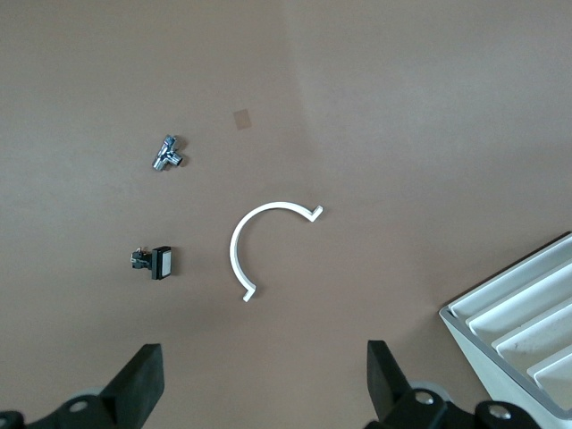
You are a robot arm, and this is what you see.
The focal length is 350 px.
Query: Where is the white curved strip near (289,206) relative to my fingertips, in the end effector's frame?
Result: Right: 10 mm / up: 47 mm / forward: 408 mm.
